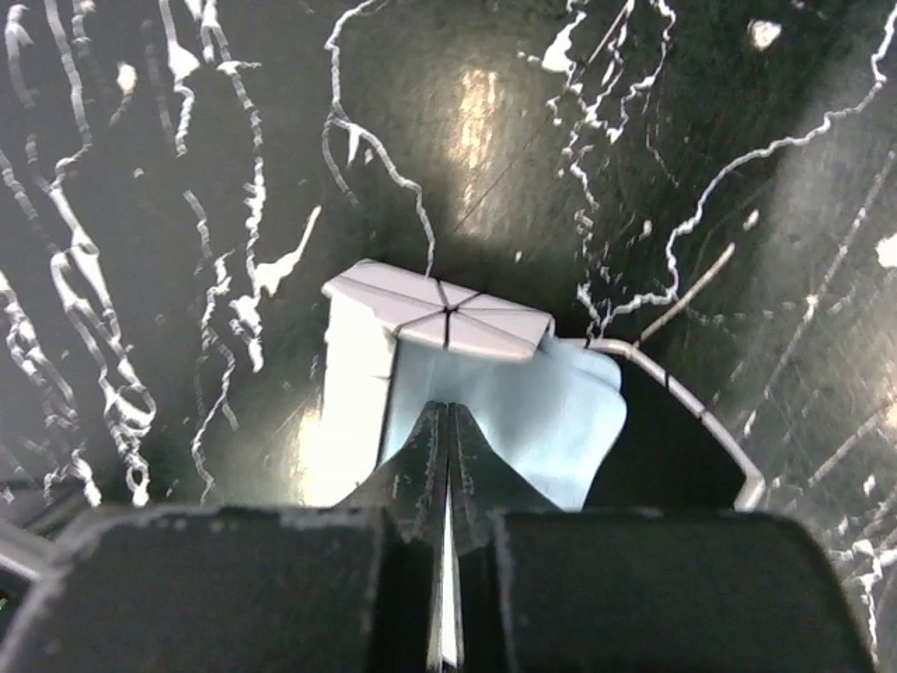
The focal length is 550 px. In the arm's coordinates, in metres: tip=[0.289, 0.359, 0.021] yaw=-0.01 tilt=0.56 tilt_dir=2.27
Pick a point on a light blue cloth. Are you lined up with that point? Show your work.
Light blue cloth: at (524, 419)
Spot straight below the gripper: (461, 395)
Offset right in the picture ≈ 0.021 m
Offset up in the picture ≈ 0.002 m
Picture right, in the arm's axes = (cos(yaw), sin(yaw)) = (cos(-0.01), sin(-0.01)) = (1.000, -0.010)
Picture up, in the arm's axes = (-sin(yaw), cos(yaw)) = (0.010, 1.000)
Move = offset right · picture right + offset up · picture up = 0.021 · (1.000, -0.010) + 0.002 · (0.010, 1.000) = (0.021, 0.002) m
New position = tip + move = (0.289, 0.359) + (0.021, 0.002) = (0.310, 0.361) m
Distance to move = √(0.021² + 0.002²) = 0.021 m
Lined up (within 0.02 m)? 0.021 ≥ 0.02, so no
